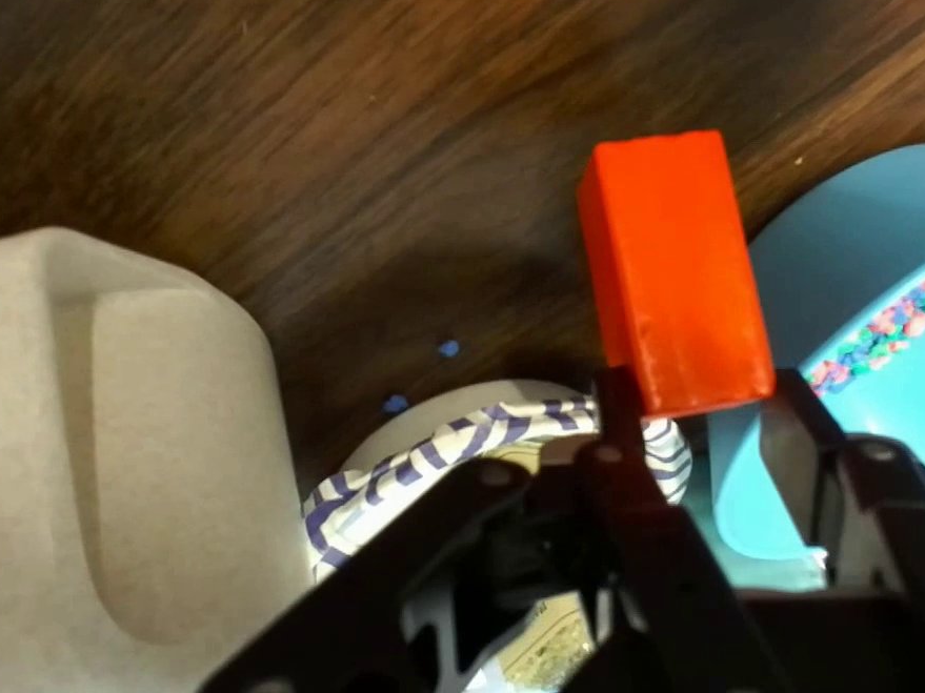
[request] Quick one: the orange block near column 671, row 276 wider than 0.02 metres?
[reply] yep
[request] which way should the orange block near column 671, row 276 move sideways to be horizontally centered in the image? one word please.
[reply] left
